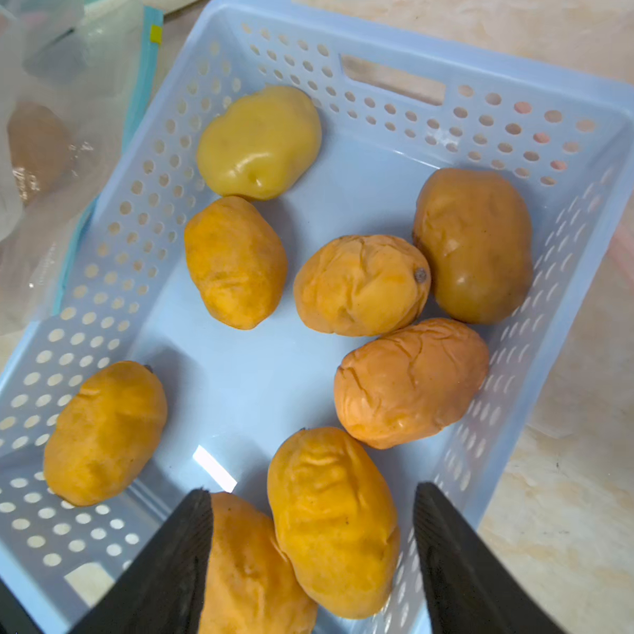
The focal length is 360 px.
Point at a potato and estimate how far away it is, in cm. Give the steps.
Position in the image: (407, 379)
Endpoints: (336, 412), (488, 355)
Size in the image = √((488 - 336)² + (412 - 355)²) = 162 px
Actual size ≈ 8.7 cm
Distance = focal length × actual size / size in the image = 360 × 8.7 / 162 = 19.3 cm
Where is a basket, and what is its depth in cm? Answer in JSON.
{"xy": [421, 104], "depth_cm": 21.0}
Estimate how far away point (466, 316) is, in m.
0.20
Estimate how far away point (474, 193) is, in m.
0.19
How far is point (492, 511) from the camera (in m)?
0.21
